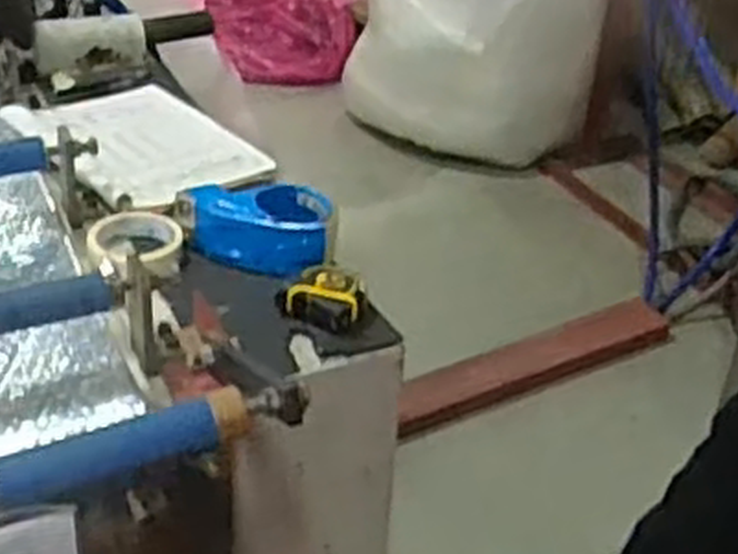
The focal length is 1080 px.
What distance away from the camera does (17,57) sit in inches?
50.12

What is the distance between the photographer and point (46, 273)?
1027mm

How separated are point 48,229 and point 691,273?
180.3cm

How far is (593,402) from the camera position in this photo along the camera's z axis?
192.5 cm

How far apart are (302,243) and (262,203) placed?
58mm

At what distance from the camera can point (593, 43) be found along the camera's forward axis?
2.77 meters

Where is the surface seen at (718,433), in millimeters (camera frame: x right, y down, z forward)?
(471, 211, 1537)

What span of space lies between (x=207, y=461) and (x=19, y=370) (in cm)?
17.8

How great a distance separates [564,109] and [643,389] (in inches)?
42.06

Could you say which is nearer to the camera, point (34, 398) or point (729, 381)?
point (34, 398)

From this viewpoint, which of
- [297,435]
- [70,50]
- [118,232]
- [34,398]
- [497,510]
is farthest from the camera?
[497,510]

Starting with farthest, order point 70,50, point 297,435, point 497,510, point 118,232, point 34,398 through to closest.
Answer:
point 497,510
point 70,50
point 118,232
point 297,435
point 34,398

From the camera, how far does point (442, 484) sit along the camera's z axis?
176.6cm

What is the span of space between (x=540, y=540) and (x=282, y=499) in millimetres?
809

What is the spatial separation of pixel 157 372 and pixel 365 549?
33.7 cm

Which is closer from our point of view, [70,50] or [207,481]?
[207,481]

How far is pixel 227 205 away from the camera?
1.07 m

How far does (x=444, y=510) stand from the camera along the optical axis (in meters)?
1.76

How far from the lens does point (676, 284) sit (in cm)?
254.7

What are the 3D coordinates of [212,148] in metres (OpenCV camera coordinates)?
(-0.186, -0.153, 1.269)

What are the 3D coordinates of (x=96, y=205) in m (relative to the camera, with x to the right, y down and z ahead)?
(-0.291, -0.076, 1.133)

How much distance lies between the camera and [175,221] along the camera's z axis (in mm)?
1093

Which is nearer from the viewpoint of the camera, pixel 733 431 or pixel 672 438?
pixel 733 431
